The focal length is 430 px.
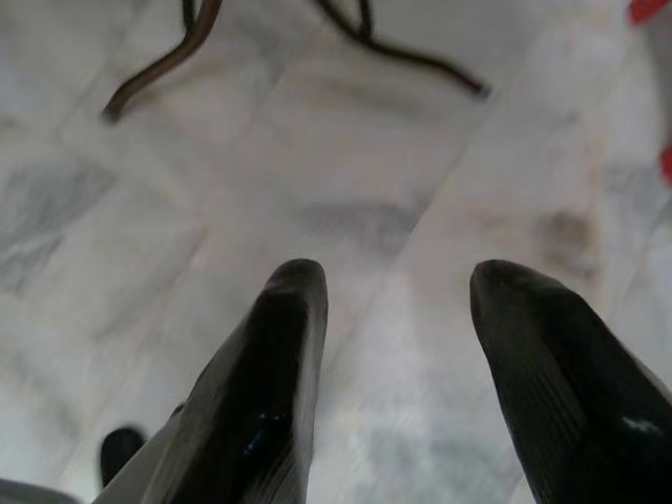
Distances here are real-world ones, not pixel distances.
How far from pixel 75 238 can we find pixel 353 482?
0.571 metres

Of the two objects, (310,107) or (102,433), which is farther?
(310,107)

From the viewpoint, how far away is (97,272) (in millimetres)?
665

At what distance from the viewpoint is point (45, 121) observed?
77.2cm

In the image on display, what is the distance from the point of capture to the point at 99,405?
626 millimetres

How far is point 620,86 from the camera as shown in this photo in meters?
0.773

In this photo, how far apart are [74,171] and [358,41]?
1.710ft

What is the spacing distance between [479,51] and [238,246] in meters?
0.575

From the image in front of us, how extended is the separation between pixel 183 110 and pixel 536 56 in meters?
0.662

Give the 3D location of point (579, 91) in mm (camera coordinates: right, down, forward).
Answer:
(444, -289, 771)

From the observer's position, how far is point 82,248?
2.212ft

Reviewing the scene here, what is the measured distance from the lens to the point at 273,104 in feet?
2.494

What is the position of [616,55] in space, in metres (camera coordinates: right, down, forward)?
(0.525, -0.365, 0.790)

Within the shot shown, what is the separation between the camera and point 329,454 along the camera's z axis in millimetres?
610

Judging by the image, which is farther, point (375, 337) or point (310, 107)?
point (310, 107)

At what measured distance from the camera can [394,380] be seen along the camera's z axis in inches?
24.70

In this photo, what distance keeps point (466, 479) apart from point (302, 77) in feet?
2.338

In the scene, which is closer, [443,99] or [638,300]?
[638,300]

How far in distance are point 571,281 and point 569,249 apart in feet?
0.169

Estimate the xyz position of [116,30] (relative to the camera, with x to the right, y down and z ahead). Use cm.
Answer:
(-43.0, -42.6, 81.9)

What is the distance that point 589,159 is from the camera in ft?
2.355
